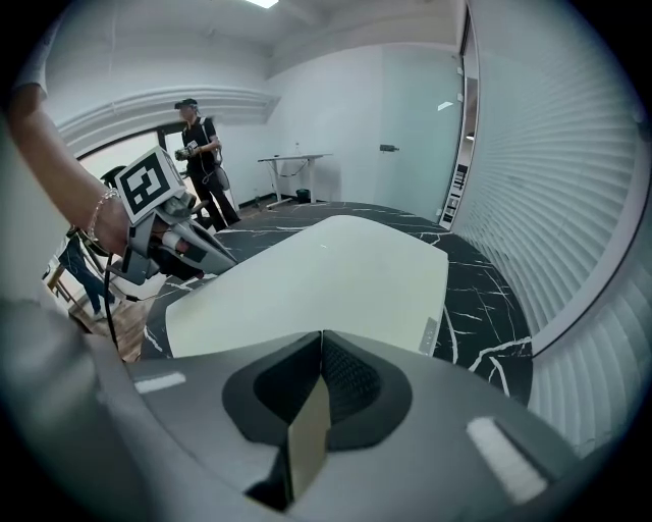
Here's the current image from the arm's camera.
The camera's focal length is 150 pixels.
range to the spot at pixel 184,193 (centimetres): 17
the spot at pixel 238,258 depth from viewpoint (centimetres): 32
larger camera distance the spot at pixel 412,208 or the spot at pixel 297,218: spot at pixel 412,208
depth reading for the spot at pixel 264,301 (centimetres): 14
sensor-to-spot at pixel 322,208 distance (centimetres): 57
estimated depth of the spot at pixel 323,366 (centimetres): 8
estimated 3D distance, the spot at pixel 264,301 to the spot at pixel 412,208 (centimetres): 222
